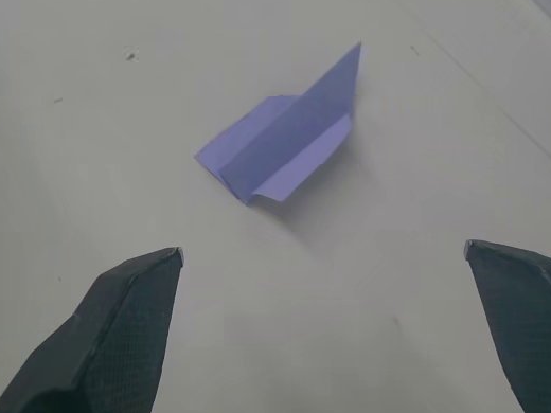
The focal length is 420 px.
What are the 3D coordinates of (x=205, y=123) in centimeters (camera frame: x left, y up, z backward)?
(4.4, 5.3, -26.6)

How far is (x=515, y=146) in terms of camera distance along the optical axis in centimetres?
28.8

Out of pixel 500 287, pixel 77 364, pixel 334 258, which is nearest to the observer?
pixel 77 364

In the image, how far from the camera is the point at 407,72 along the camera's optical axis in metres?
0.304

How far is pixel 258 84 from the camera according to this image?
0.280 metres

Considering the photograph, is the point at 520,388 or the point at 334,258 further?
the point at 334,258

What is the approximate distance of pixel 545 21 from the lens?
1.118 feet

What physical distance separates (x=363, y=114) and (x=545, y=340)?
0.227 m

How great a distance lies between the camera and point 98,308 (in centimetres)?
6.9

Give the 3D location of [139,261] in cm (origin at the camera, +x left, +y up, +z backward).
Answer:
(2.9, -1.2, -8.8)

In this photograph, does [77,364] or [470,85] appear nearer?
[77,364]

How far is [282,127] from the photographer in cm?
24.6

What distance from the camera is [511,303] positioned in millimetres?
81

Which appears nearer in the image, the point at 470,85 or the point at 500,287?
the point at 500,287

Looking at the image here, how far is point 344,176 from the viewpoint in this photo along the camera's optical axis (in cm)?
25.7

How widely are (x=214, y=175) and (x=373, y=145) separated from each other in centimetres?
10.5

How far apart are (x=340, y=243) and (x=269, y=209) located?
0.046 m

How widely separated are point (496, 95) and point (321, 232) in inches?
7.20

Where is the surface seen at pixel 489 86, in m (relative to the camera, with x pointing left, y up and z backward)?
(-0.163, 0.092, -0.308)

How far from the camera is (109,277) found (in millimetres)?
77

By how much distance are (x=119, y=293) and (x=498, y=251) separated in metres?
0.075

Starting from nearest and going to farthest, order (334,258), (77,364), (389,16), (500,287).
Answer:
(77,364) < (500,287) < (334,258) < (389,16)

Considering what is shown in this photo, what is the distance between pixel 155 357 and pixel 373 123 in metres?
0.230
